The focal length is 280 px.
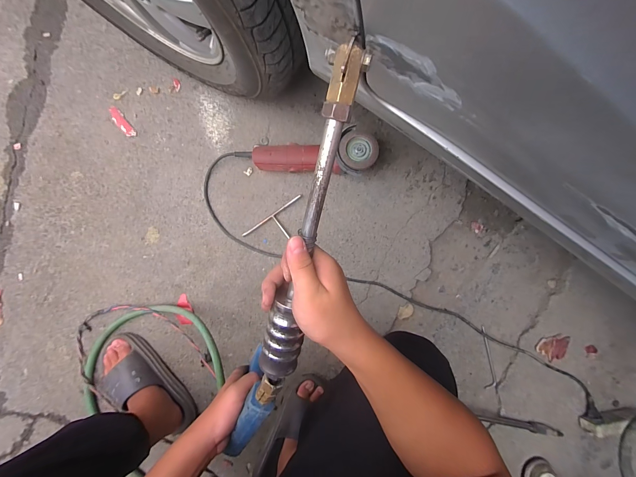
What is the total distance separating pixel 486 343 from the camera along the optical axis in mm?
751

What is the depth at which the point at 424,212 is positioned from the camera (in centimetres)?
74.6

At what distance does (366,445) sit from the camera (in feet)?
1.325

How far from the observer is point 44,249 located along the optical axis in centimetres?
68.8

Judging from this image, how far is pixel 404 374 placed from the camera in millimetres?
297

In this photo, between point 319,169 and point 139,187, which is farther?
point 139,187

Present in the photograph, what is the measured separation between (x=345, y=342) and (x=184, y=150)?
0.660 metres

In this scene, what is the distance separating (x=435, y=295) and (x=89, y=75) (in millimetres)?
1019

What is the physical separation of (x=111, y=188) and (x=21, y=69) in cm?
33.1

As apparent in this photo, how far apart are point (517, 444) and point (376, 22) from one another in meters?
0.972

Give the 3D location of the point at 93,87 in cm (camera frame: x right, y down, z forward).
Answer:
(-54.3, -36.6, 68.8)

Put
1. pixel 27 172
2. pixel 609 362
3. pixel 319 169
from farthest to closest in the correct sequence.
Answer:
1. pixel 609 362
2. pixel 27 172
3. pixel 319 169

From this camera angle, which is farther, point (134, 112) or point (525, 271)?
point (525, 271)

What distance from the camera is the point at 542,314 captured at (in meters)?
0.762

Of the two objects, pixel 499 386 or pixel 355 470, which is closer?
pixel 355 470

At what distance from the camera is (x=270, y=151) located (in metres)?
0.676

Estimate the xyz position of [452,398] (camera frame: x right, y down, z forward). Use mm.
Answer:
(152, 180, 321)

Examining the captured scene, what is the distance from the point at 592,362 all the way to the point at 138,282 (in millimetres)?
1206

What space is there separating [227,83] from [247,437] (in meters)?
0.620

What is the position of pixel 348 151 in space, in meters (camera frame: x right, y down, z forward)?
(0.069, -0.196, 0.643)

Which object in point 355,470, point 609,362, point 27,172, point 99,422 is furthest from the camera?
point 609,362

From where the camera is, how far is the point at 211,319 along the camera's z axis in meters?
0.719

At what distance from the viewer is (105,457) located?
472 mm
